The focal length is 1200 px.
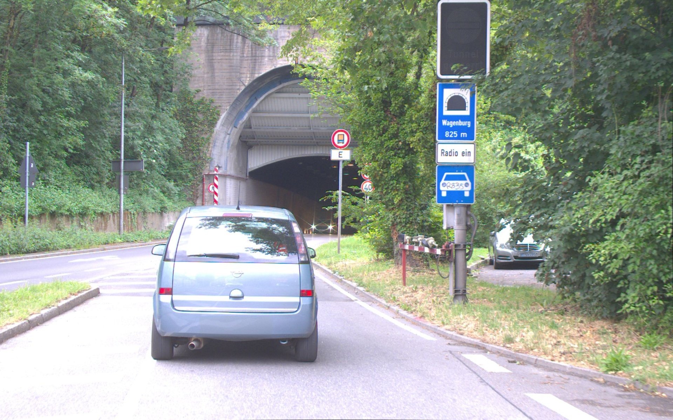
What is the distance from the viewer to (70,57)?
4243 cm

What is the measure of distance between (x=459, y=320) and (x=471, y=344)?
1367 mm

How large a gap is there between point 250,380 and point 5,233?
25.9 metres

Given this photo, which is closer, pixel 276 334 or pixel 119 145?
pixel 276 334

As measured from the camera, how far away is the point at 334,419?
8.92 meters

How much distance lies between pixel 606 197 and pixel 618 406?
15.0ft

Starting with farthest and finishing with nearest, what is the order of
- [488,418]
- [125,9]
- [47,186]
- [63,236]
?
1. [125,9]
2. [47,186]
3. [63,236]
4. [488,418]

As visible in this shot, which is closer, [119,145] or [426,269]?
[426,269]

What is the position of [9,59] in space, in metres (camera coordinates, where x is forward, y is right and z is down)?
(41.92, -11.33, -5.08)

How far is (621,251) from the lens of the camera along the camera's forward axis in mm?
12997

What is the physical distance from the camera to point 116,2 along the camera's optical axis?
48720 mm

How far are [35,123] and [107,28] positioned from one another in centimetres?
475

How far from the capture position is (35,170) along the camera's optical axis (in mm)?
45538

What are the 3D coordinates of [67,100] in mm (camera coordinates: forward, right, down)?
(46801, -10409, -4057)

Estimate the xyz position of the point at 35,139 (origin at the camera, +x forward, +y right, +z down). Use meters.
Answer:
(45.86, -11.40, -2.53)

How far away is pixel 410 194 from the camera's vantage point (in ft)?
82.1

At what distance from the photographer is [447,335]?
15787 millimetres

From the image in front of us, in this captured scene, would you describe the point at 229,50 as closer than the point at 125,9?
No

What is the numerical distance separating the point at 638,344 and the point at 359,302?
836cm

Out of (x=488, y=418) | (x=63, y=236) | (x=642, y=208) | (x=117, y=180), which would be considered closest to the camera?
(x=488, y=418)

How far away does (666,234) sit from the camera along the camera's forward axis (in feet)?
42.3

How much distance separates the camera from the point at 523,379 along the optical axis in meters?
11.7

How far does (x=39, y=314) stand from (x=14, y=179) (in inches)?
1069
